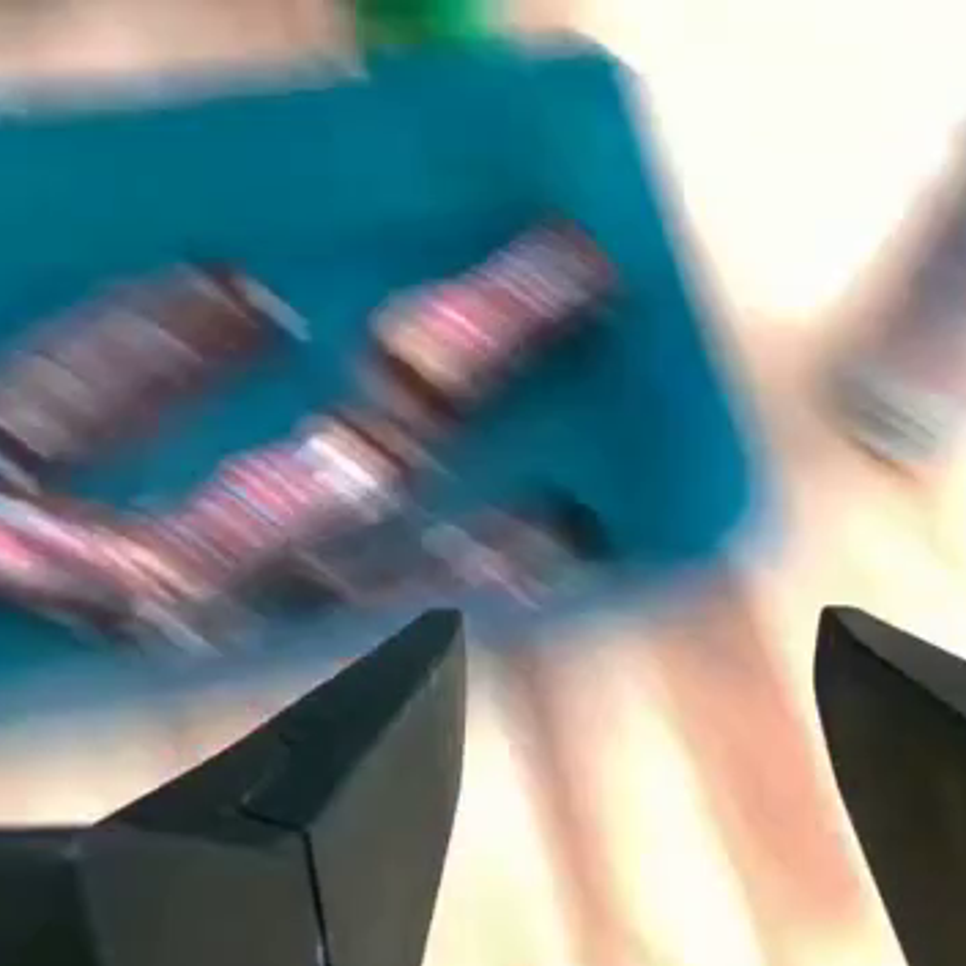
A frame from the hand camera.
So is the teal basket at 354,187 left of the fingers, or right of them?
left
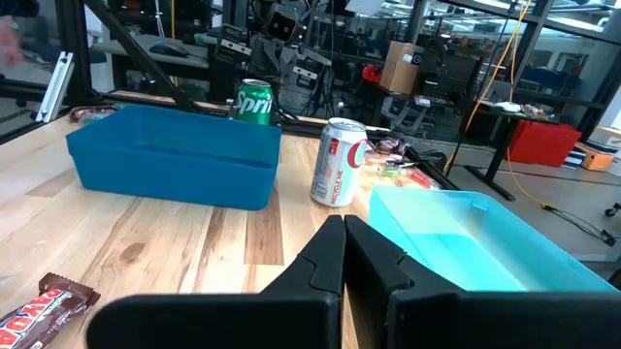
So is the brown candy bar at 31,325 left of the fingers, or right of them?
left
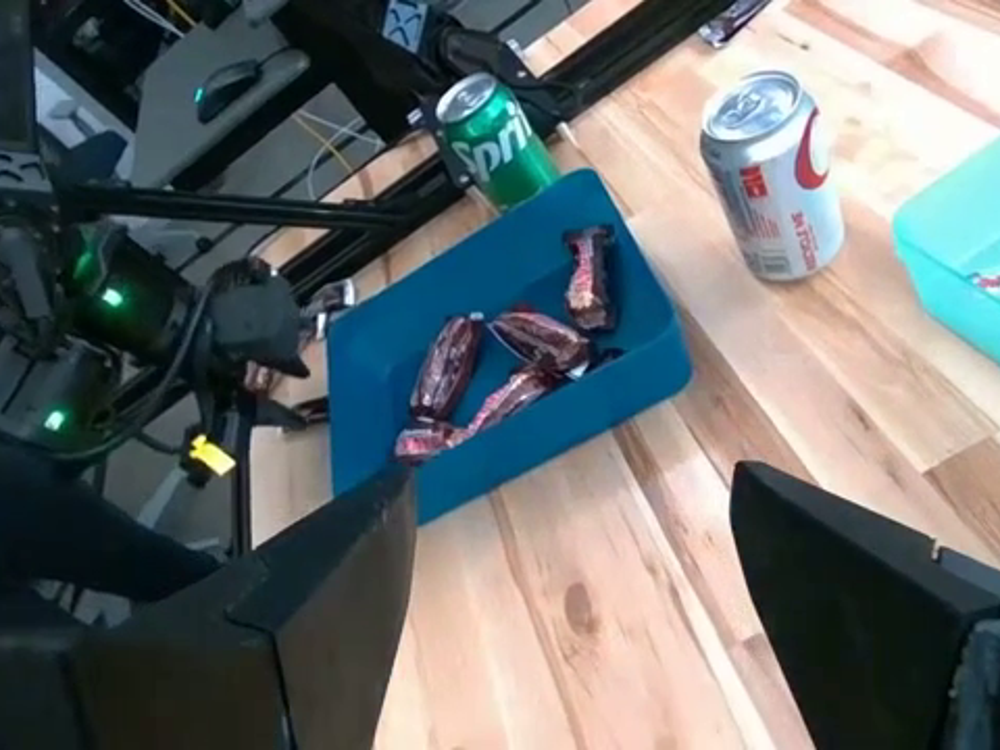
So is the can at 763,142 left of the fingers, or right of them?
right
